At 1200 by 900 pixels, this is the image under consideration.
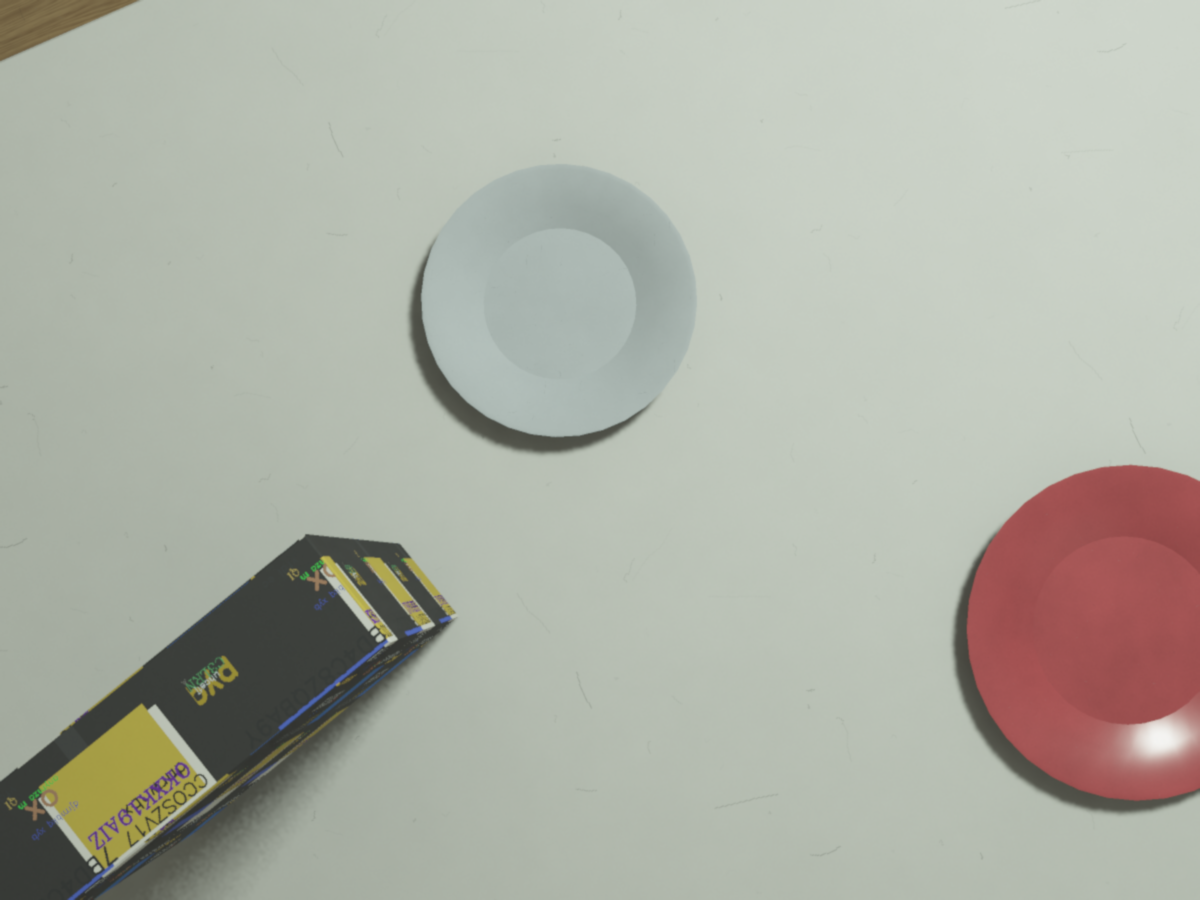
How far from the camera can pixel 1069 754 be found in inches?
34.23

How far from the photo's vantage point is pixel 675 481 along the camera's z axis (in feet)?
2.932

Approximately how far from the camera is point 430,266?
2.901 feet

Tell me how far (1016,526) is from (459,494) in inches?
12.84

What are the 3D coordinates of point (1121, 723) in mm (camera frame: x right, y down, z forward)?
(304, 159, 880)

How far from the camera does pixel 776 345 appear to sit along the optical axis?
0.900 m

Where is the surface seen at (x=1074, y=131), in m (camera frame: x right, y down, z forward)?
(0.286, -0.192, 0.910)

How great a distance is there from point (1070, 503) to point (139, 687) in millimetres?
541

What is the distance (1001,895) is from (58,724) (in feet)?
1.832

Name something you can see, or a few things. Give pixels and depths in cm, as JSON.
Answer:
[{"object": "box", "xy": [212, 714], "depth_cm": 59.5}]

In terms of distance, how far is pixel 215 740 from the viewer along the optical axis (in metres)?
0.594

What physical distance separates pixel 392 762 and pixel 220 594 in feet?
0.464

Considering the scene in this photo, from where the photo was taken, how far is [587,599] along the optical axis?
34.98 inches

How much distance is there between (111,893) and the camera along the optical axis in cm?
87.5

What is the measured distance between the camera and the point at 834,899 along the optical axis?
2.873ft
